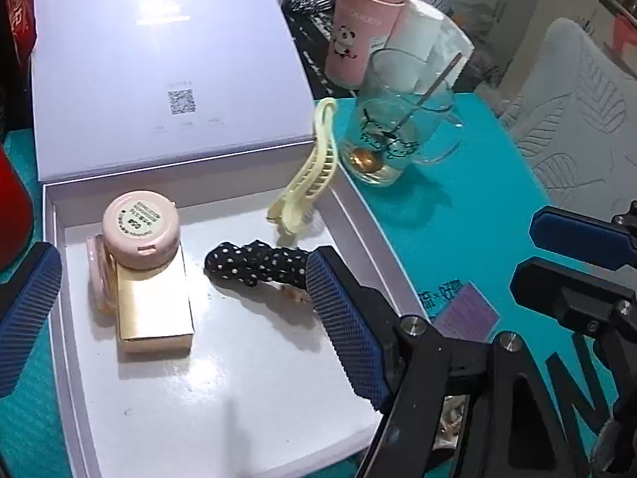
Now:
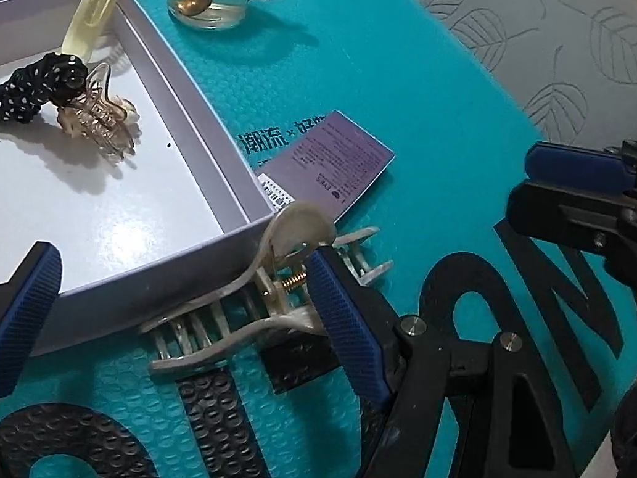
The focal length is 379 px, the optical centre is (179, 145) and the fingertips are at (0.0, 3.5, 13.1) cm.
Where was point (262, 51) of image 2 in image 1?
[414, 212]
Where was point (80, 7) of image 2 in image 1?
[301, 178]
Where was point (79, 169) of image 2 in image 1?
[300, 330]
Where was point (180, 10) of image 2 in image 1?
[357, 165]
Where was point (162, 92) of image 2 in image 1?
[362, 264]
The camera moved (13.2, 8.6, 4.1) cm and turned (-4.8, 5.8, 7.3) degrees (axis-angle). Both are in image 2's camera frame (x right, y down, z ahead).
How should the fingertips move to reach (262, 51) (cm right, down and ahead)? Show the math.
In image 1: (414, 212)
Lens distortion: too large to triangulate
Estimated depth ≈ 29.2 cm
Right of the camera ≈ 6.6 cm
Down from the camera ≈ -7.5 cm
From the fingertips = (right, down, depth) - fingertips = (6.6, -7.5, 29.2) - (0.0, 3.5, 13.1) = (6.6, -11.0, 16.1) cm
Between the fingers? no
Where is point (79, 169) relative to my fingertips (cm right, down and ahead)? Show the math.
In image 1: (300, 330)
Lens distortion: too large to triangulate
Estimated depth ≈ 21.1 cm
Right of the camera = (x - centre x) · depth / focal length = (79 - 179) · 21.1 / 379 = -5.6 cm
Down from the camera = (y - centre y) · depth / focal length = (169 - 145) · 21.1 / 379 = 1.3 cm
From the fingertips = (right, down, depth) - fingertips = (-5.6, 1.3, 21.1) - (0.0, 3.5, 13.1) = (-5.6, -2.2, 8.0) cm
Between the fingers? no
